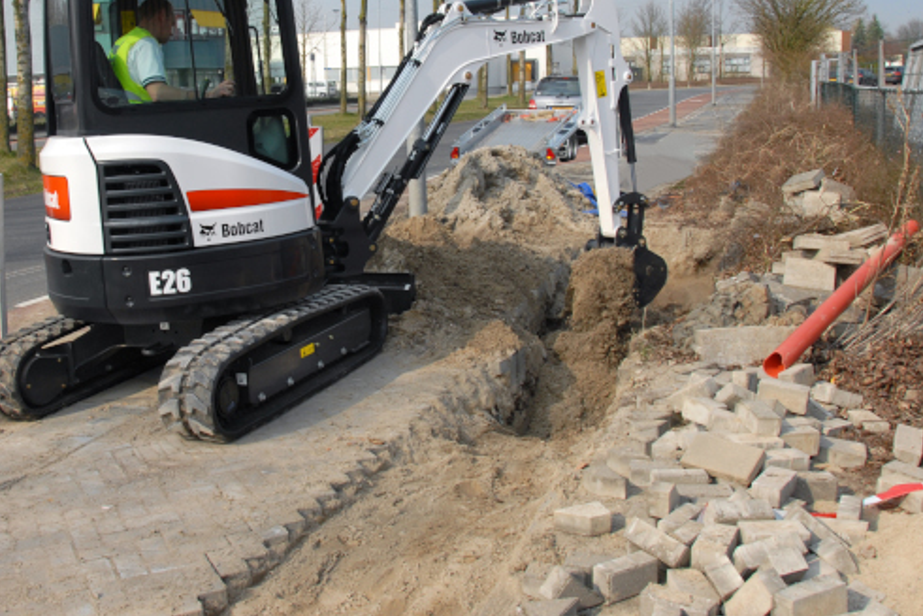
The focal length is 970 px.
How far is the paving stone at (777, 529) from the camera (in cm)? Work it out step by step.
Edges: (740, 531), (810, 532)
Real size: about 25.8 cm
Apparent size = sqrt((810 - 740)^2 + (532 - 531)^2) = 70 px
Depth = focal length * real size / apparent size = 970 * 25.8 / 70 = 357.5 cm
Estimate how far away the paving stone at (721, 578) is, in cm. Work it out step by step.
Edges: (705, 562), (728, 598)
Real size: about 14.8 cm
Apparent size = sqrt((728 - 705)^2 + (598 - 562)^2) = 43 px
Depth = focal length * real size / apparent size = 970 * 14.8 / 43 = 333.9 cm
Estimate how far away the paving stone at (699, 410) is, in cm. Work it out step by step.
Edges: (681, 408), (724, 408)
Real size: about 22.1 cm
Apparent size = 724 - 681 = 43 px
Depth = focal length * real size / apparent size = 970 * 22.1 / 43 = 498.5 cm
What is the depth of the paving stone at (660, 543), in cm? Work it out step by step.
Edges: (626, 526), (688, 562)
Real size: about 26.3 cm
Apparent size = sqrt((688 - 626)^2 + (562 - 526)^2) = 72 px
Depth = focal length * real size / apparent size = 970 * 26.3 / 72 = 354.3 cm
